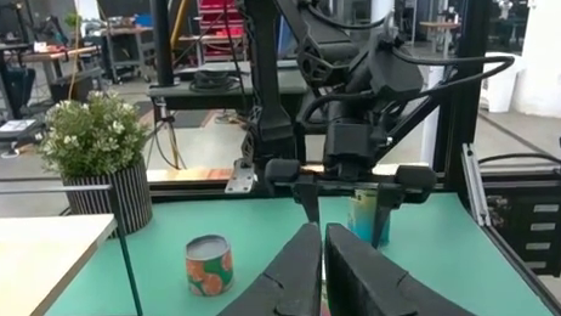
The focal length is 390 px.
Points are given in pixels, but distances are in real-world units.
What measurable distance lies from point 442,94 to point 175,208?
53.9cm

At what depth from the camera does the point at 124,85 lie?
520.0 centimetres

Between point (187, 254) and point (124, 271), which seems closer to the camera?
point (187, 254)

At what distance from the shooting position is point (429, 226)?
2.149 feet

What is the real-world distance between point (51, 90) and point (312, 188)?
4762 millimetres

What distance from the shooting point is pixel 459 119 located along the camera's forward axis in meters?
0.715

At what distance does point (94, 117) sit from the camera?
62.5 centimetres

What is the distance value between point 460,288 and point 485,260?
8.6cm

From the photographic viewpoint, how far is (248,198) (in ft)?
2.573

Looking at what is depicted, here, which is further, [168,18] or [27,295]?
[168,18]

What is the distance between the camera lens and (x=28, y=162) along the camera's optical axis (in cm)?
351.6

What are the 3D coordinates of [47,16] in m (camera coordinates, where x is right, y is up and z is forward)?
(-2.774, 1.686, 4.755)

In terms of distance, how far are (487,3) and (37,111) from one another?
4.995 metres

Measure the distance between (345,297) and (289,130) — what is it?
2.108 feet

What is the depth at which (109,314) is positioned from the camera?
1.612 feet

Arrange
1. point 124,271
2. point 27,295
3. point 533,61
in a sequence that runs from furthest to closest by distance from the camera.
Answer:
point 533,61 > point 124,271 > point 27,295

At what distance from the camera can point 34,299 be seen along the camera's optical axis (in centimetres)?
30.0

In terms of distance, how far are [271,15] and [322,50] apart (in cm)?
21.1

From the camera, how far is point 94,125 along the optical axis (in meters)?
0.620

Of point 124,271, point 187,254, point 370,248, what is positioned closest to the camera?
point 370,248

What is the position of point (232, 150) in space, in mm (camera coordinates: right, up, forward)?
(-447, 71, 3701)

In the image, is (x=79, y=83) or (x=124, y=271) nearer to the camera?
(x=124, y=271)

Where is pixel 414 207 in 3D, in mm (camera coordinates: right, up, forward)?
(248, -91, 721)
